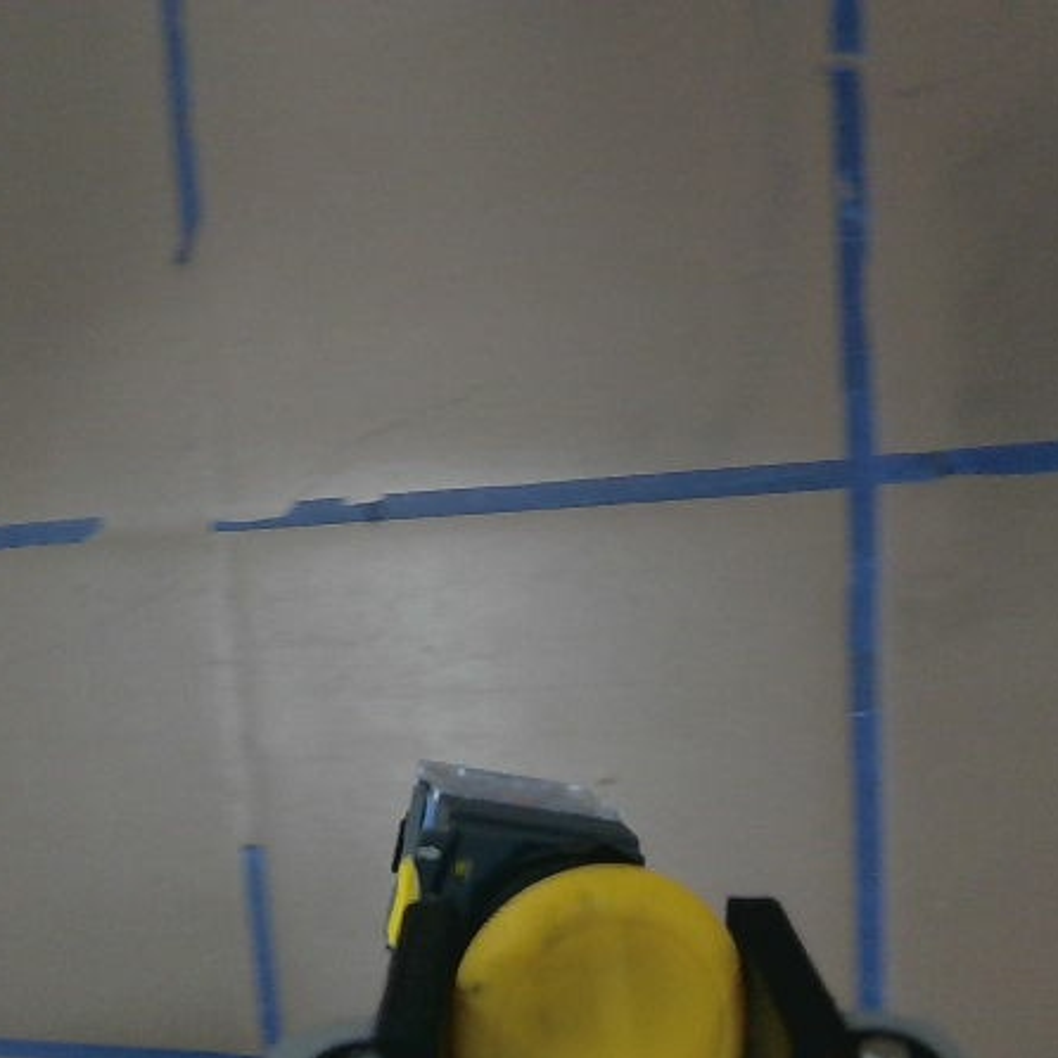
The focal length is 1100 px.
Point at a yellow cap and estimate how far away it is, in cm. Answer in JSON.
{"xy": [601, 1006], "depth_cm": 13.5}
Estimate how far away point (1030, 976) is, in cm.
38.9
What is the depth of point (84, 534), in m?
0.47
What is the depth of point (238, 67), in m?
0.41
